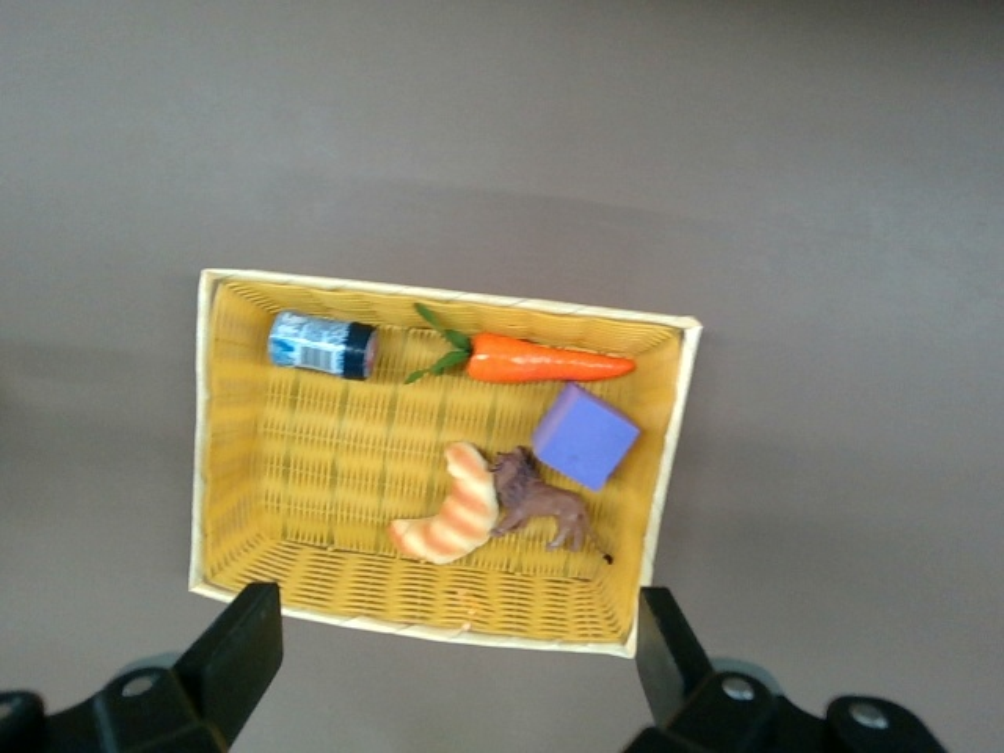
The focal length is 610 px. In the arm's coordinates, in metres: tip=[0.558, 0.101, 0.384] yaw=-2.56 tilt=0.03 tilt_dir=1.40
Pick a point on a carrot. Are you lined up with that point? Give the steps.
Carrot: pixel (499, 360)
Going straight down, the gripper lands at: (499, 385)
Error right in the image: about 0.001 m
Error up in the image: about 0.027 m
Image right, in the arm's axes = (cos(yaw), sin(yaw)) = (cos(-2.56), sin(-2.56)) = (-0.836, -0.549)
Image up, in the arm's axes = (-sin(yaw), cos(yaw)) = (0.549, -0.836)
Move = error right * image right + error up * image up = 0.001 * (-0.836, -0.549) + 0.027 * (0.549, -0.836) = (0.014, -0.023) m
New position = tip + move = (0.558, 0.101) + (0.014, -0.023) = (0.572, 0.078) m
Length of the move = sqrt(0.014^2 + (-0.023)^2) = 0.027 m
Lined up (within 0.02 m)? 0.027 >= 0.02, so no
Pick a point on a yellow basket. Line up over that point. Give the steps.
Yellow basket: pixel (311, 458)
Going straight down, the gripper lands at: (499, 385)
Error right in the image: about -0.173 m
Error up in the image: about -0.065 m
Image right, in the arm's axes = (cos(yaw), sin(yaw)) = (cos(-2.56), sin(-2.56)) = (-0.836, -0.549)
Image up, in the arm's axes = (-sin(yaw), cos(yaw)) = (0.549, -0.836)
Move = error right * image right + error up * image up = -0.173 * (-0.836, -0.549) + (-0.065) * (0.549, -0.836) = (0.109, 0.149) m
New position = tip + move = (0.558, 0.101) + (0.109, 0.149) = (0.667, 0.250) m
Length of the move = sqrt(0.109^2 + 0.149^2) = 0.185 m
Already lined up (within 0.02 m)? 0.185 >= 0.02, so no
